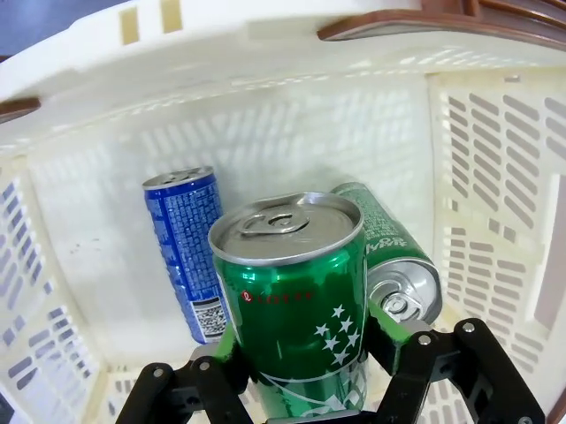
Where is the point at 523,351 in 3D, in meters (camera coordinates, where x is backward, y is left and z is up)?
(-0.183, -0.177, -0.093)

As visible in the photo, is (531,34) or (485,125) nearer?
(531,34)

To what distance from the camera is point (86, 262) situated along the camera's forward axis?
0.804ft

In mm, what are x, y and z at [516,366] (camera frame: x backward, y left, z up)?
(-189, -179, -109)

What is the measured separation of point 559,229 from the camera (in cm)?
14.3

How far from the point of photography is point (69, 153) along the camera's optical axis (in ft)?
0.694

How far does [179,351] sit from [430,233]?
27.4 cm

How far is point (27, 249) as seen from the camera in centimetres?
20.2

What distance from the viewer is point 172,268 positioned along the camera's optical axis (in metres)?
0.213

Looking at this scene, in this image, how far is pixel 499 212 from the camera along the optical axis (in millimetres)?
199

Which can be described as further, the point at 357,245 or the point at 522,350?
the point at 522,350

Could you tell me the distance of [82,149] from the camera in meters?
0.213

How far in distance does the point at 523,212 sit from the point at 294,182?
0.174m

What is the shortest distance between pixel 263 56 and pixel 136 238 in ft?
0.705

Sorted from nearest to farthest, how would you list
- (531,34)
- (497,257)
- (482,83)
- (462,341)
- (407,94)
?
(531,34), (462,341), (482,83), (497,257), (407,94)

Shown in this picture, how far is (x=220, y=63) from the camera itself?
78 mm

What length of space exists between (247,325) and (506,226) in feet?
0.641

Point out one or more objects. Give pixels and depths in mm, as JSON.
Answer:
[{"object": "cream-white vented plastic basket", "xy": [495, 177], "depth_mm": 194}, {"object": "blue can", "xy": [190, 252], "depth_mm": 207}, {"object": "upright green aluminium can", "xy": [296, 305], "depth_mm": 97}]
